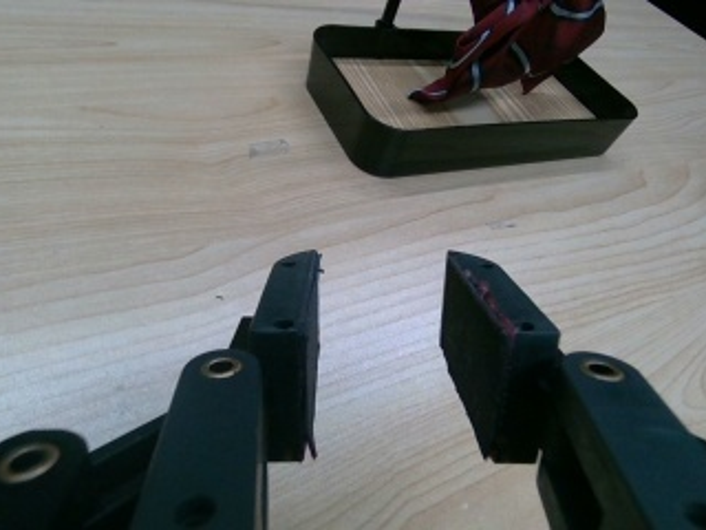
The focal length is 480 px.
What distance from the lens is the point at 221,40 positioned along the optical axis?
290 mm

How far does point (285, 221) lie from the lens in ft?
0.69

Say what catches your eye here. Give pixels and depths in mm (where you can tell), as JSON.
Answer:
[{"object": "tie", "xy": [517, 43]}, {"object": "tray", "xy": [464, 142], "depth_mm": 251}]

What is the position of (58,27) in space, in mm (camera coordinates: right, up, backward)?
(-161, 130, -255)

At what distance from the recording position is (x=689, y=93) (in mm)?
440

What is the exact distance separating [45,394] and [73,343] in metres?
0.02

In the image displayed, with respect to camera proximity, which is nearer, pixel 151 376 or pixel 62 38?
pixel 151 376

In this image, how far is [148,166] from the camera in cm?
21.1

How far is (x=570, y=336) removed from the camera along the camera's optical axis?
21.6 centimetres

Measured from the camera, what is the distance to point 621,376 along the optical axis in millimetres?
68

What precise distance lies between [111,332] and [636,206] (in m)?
0.29

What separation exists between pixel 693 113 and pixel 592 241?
24.8cm

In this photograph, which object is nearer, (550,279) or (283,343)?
(283,343)

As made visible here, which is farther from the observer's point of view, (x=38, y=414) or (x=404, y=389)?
(x=404, y=389)

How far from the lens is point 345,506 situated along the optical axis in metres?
0.15

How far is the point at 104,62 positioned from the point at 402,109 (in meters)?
0.16

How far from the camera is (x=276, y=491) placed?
0.14 meters

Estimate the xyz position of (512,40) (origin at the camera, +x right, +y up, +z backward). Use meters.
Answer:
(0.084, 0.118, -0.254)
